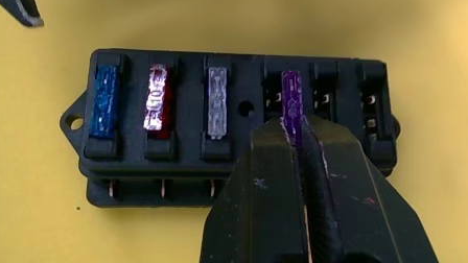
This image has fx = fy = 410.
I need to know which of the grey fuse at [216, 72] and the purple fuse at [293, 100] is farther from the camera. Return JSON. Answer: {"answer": "grey fuse"}
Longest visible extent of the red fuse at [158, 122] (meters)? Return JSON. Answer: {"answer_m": 0.023}
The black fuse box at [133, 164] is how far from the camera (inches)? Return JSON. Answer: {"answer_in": 4.6}
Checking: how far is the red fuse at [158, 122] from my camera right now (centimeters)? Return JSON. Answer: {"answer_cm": 11.8}
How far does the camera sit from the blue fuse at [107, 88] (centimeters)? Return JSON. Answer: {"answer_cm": 11.9}
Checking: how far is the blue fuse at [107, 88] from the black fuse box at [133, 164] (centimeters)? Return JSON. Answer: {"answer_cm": 2.3}
